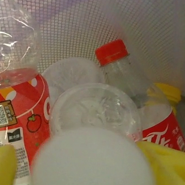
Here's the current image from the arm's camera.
Left/right offset of the red-capped bottle located at (115, 59) with respect to the end effector?
=> right by 4.0 cm
Still short of the red-capped bottle located at (115, 59) after the jaws advance 7 cm straight ahead?
=> yes
